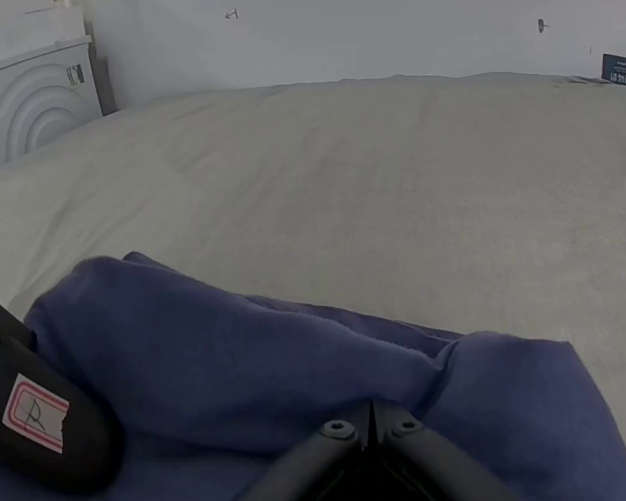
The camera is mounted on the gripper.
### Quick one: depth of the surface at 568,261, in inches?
It's roughly 6.8in from the lens.

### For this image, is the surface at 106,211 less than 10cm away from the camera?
no

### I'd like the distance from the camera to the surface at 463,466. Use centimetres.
I'd estimate 6.2cm.

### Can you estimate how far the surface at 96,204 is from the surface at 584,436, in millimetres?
roughly 442mm

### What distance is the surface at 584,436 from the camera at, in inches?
Depth: 3.0in.

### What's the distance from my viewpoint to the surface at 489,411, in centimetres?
The depth is 9.1cm.

